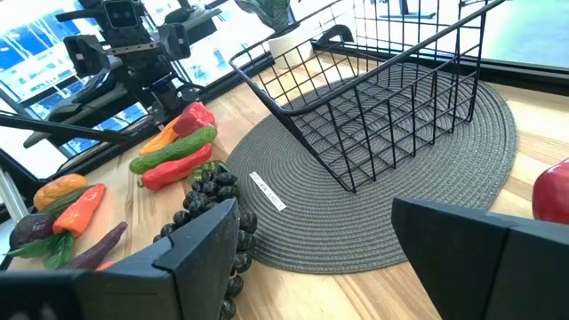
Determine which of the red apple and the basket located at x=340, y=106 is closer to the gripper's fingertips and name it. Answer in JSON.
Answer: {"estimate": "red apple"}
The red pepper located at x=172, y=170 doesn't move. Which way, right or left, does the basket located at x=340, y=106 need to travel in the image to reach it? Answer in JSON.
Answer: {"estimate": "left"}
If you start at the basket located at x=340, y=106 and move toward the red pepper in the picture, do you go down or up? Answer in JSON.
Answer: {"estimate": "down"}
